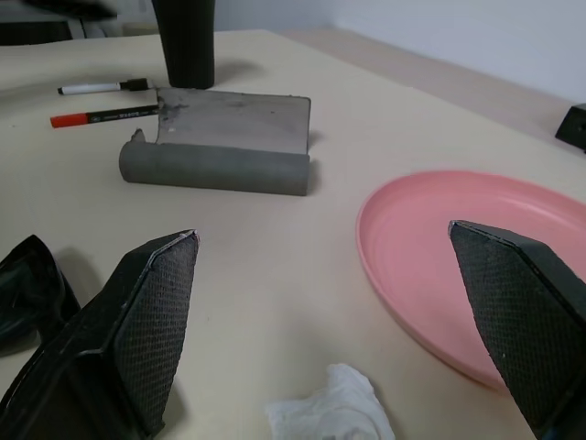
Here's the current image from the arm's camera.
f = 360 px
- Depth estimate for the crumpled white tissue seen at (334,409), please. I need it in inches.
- 5.8 inches.
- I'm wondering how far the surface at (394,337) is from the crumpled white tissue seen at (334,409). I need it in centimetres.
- 6.3 centimetres.
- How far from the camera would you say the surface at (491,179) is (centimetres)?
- 29.4 centimetres.
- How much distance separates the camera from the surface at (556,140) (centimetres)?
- 42.9 centimetres.
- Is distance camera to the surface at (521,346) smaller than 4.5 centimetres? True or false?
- False.
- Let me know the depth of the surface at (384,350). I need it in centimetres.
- 18.9 centimetres.
